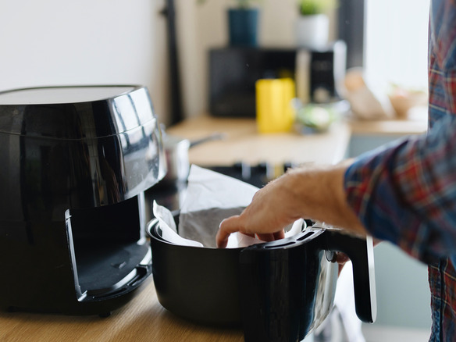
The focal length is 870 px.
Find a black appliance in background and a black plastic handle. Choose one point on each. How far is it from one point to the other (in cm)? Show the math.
Black appliance in background: at (271, 64), depth: about 256.2 cm
Black plastic handle: at (359, 270), depth: about 124.3 cm
Gap across the image: about 47.0 cm
Depth gap = 256.2 - 124.3 = 131.9 cm
Straight-line distance = sqrt(gap across the image^2 + depth gap^2) = sqrt(47.0^2 + 131.9^2) = 140.0 cm
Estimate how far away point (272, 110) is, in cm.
240.2
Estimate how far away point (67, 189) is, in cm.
124.7
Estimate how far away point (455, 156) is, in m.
1.050
